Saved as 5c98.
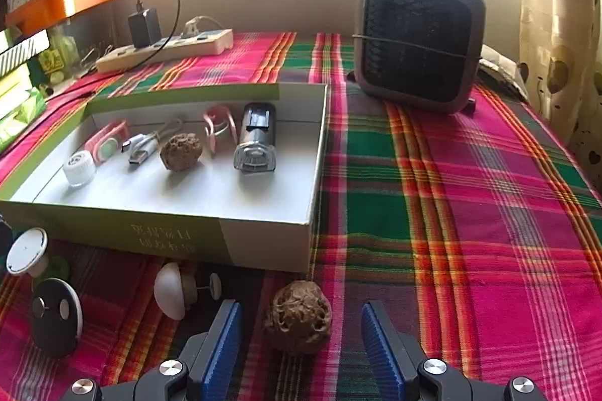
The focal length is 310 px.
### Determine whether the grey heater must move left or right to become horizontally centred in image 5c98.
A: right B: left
B

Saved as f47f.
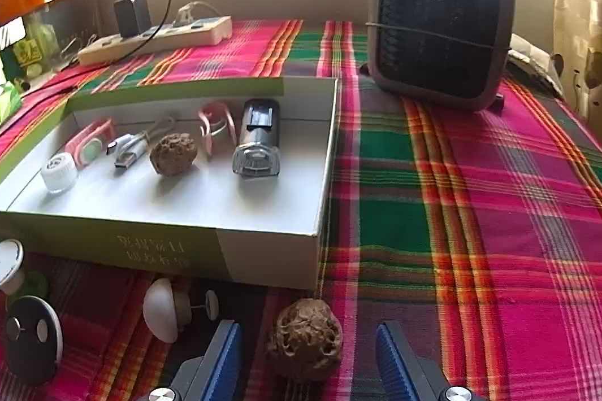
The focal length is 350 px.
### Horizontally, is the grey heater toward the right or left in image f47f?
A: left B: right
B

